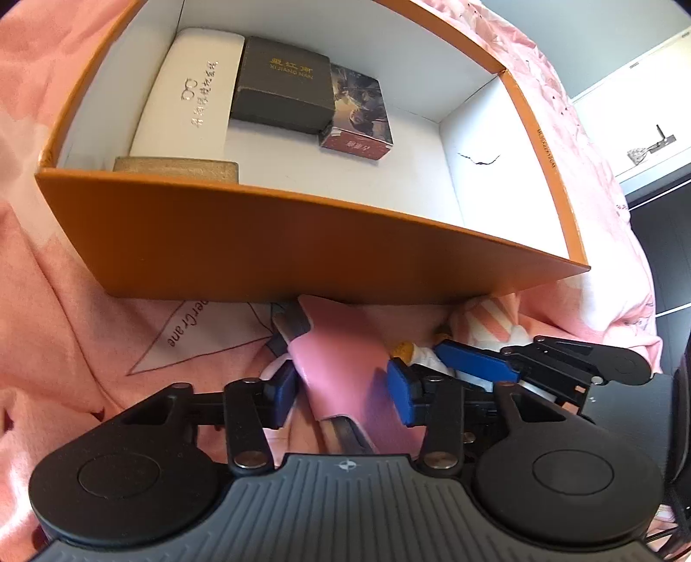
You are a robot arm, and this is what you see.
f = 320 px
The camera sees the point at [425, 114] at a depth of 31.5 centimetres.
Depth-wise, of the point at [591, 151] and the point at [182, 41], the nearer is the point at [182, 41].
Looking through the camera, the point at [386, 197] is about 25.9 centimetres away.
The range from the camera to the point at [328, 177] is 23.2 centimetres.
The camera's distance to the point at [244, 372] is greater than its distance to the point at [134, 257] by 7.4 centimetres.
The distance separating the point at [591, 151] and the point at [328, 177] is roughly 100.7 centimetres.
